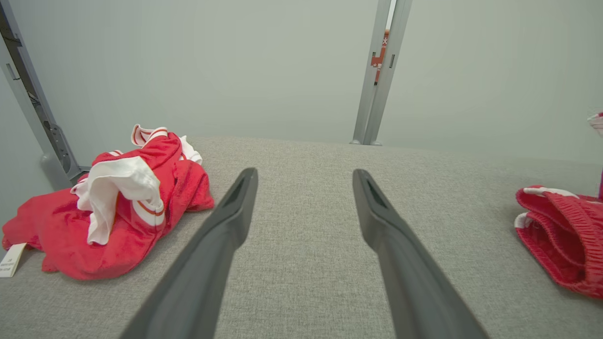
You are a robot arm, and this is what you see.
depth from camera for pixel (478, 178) ~36.0 centimeters
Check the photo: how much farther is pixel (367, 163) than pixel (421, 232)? ~12.2 centimeters
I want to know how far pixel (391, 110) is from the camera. ~71.0 centimeters
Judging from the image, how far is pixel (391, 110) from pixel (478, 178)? ~39.8 centimeters
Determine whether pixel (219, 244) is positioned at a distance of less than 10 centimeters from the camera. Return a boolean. True
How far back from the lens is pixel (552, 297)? ~20.4 centimeters
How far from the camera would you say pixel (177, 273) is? ~6.0 centimeters
